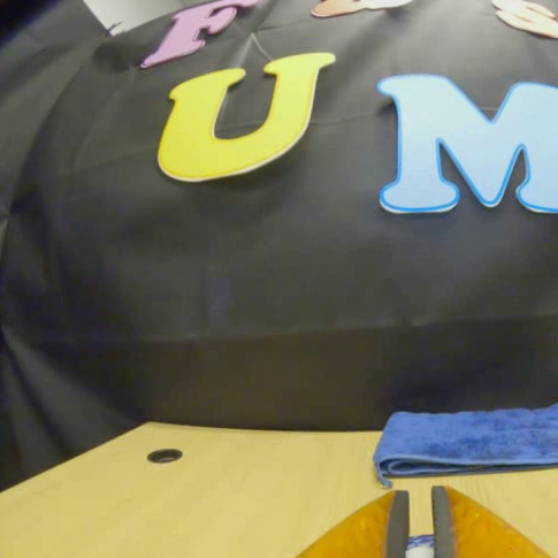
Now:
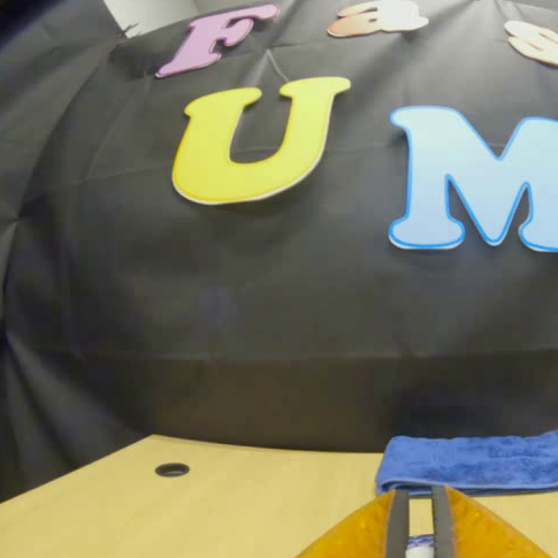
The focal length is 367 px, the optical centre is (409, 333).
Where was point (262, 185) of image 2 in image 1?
[248, 158]
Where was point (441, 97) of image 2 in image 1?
[429, 66]
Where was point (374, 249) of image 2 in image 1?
[365, 215]
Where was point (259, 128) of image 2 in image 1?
[244, 105]
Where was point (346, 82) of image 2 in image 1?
[331, 56]
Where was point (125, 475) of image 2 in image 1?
[117, 463]
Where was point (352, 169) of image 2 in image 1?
[340, 139]
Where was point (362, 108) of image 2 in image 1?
[349, 81]
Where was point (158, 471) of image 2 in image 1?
[150, 457]
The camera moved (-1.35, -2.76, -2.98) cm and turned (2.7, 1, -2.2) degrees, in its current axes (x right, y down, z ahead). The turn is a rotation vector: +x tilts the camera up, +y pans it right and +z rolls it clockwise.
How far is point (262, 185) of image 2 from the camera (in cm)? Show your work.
Match in image 1: (248, 158)
Lens distortion: too large to triangulate
Estimated depth ≈ 55.7 cm
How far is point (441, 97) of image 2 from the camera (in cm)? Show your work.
Match in image 1: (429, 66)
Lens distortion: too large to triangulate
Estimated depth ≈ 59.5 cm
